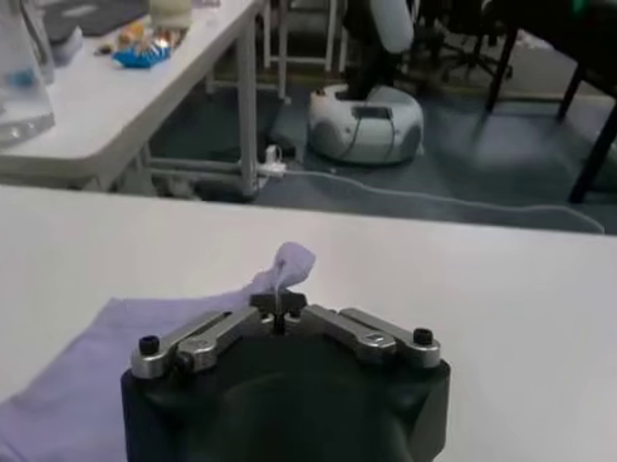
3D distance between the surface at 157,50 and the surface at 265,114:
189 centimetres.
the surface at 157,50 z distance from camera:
71 centimetres.
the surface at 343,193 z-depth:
188 centimetres.
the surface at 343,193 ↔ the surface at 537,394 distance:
167 centimetres.
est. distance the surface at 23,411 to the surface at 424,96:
309 centimetres.
